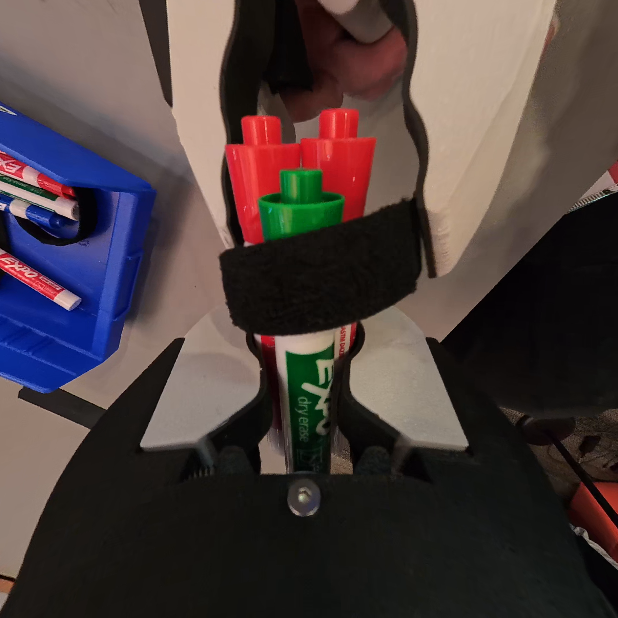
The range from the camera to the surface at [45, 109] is 9 inches.
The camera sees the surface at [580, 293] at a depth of 13 inches.
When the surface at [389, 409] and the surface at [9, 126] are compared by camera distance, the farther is the surface at [9, 126].
